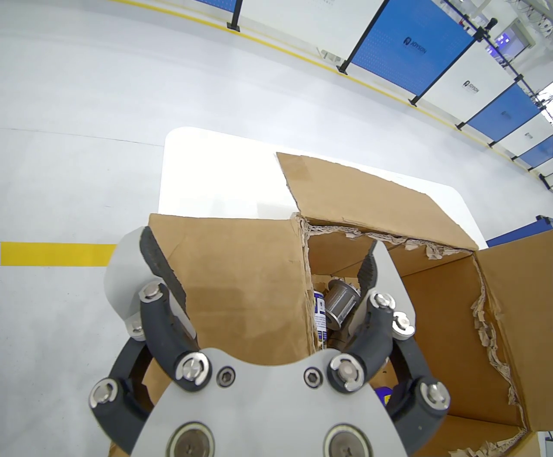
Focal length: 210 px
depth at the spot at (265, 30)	212.3 centimeters.
